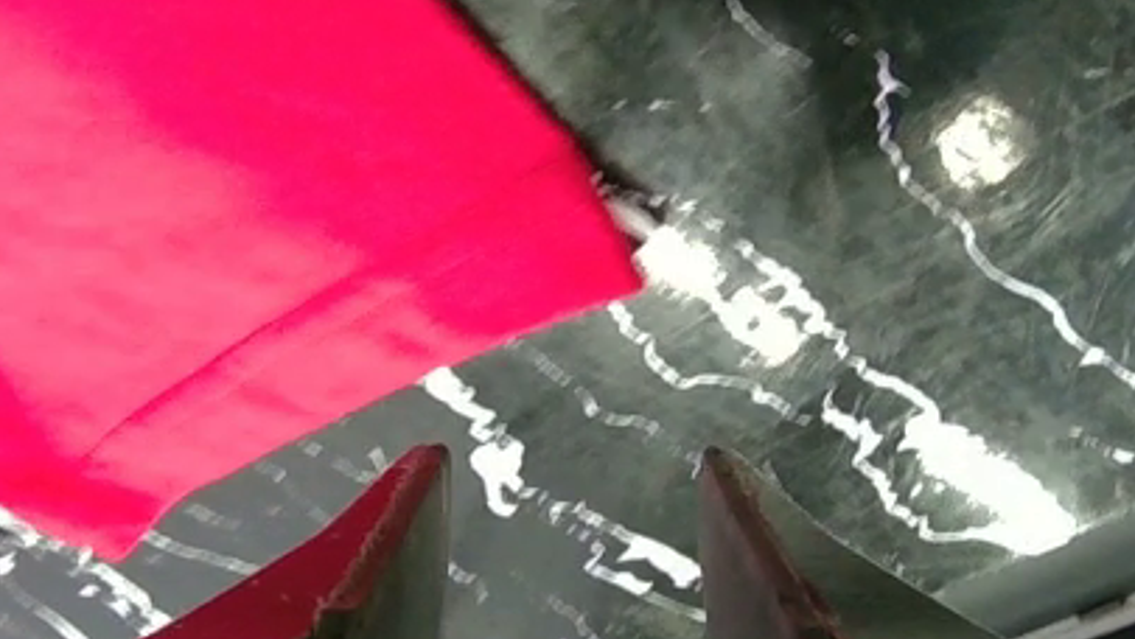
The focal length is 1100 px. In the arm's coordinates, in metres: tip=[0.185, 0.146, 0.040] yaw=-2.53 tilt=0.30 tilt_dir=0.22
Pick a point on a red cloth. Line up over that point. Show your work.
Red cloth: at (99, 166)
Going straight down, the gripper lands at: (633, 311)
Gap right in the picture ≈ -0.089 m
Gap up in the picture ≈ 0.015 m
Picture right, in the arm's axes = (cos(yaw), sin(yaw)) = (cos(-2.53), sin(-2.53)) = (-0.819, -0.574)
Picture up, in the arm's axes = (-sin(yaw), cos(yaw)) = (0.574, -0.819)
Move = gap right × picture right + gap up × picture up = -0.089 × (-0.819, -0.574) + 0.015 × (0.574, -0.819) = (0.082, 0.039) m
Goal = tip + move = (0.185, 0.146) + (0.082, 0.039) = (0.267, 0.185) m
Distance to move = √(0.082² + 0.039²) = 0.091 m
Lined up before moving (within 0.02 m)? 0.091 ≥ 0.02, so no
